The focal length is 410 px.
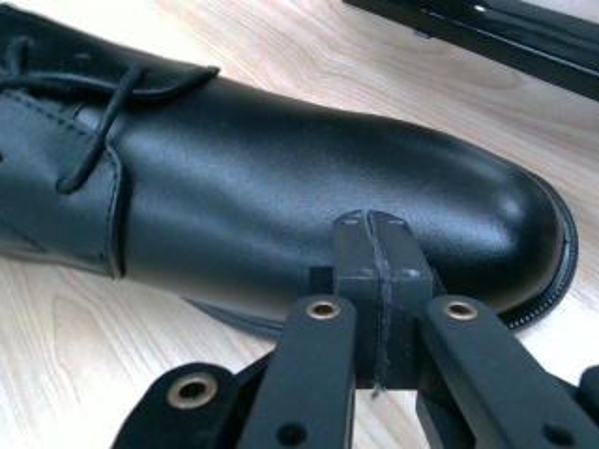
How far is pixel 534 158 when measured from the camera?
6.36 inches

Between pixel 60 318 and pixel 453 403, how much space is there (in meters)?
0.19

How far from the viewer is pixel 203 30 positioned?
0.896 ft

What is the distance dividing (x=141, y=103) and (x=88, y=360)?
0.406ft

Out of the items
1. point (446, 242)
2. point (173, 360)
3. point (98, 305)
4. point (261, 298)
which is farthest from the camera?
point (98, 305)

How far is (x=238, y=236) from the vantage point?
4.26 inches

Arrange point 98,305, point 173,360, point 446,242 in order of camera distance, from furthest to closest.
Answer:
point 98,305 > point 173,360 > point 446,242

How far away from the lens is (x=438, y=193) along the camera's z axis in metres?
0.10

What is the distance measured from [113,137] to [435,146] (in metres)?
0.09

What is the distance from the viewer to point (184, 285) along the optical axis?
0.14 m

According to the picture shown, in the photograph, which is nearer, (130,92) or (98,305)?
(130,92)

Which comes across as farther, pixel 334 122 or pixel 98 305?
pixel 98 305

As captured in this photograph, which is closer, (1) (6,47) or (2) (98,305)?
(1) (6,47)

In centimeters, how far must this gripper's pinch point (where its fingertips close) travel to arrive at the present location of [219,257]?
4.0

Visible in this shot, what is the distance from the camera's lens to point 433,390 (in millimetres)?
72

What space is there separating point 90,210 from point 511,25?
0.631 ft

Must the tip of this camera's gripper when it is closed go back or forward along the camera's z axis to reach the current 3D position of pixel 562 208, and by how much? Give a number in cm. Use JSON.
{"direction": "forward", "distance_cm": 3.4}

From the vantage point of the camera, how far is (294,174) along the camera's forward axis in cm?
10.9

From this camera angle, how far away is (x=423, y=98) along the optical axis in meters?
0.19

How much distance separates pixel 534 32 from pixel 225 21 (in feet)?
0.61

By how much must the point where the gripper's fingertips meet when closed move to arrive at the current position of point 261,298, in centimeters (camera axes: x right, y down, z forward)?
(-2.9, 1.5, 0.7)

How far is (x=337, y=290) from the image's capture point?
0.08 meters

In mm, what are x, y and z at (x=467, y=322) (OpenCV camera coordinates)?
(28, 17, 66)

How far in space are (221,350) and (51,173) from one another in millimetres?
91

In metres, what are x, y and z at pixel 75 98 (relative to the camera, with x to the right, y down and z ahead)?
(-0.061, -0.034, 0.116)

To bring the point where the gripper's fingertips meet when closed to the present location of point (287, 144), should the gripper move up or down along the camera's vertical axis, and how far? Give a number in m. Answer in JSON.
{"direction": "up", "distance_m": 0.029}

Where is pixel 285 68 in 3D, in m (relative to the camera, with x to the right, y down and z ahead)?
(-0.008, -0.089, 0.232)
